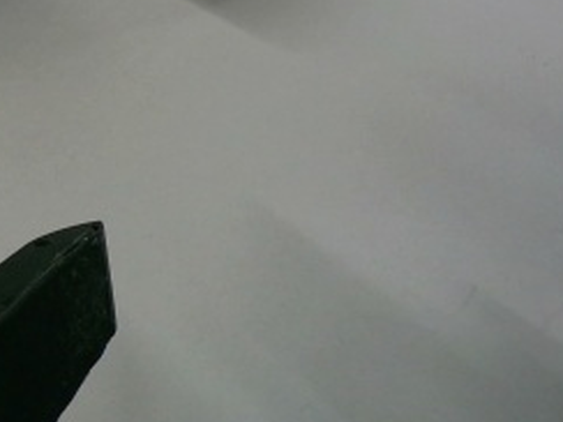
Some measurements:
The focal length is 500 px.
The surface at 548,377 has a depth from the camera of 11.4 centimetres.
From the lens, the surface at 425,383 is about 11.9 centimetres away.
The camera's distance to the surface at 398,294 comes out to 13.2 centimetres.
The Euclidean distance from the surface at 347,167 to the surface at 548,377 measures 7.9 centimetres.
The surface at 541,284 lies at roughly 12.6 centimetres from the camera.
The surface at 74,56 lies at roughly 21.2 centimetres from the camera.
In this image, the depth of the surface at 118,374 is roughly 13.6 centimetres.
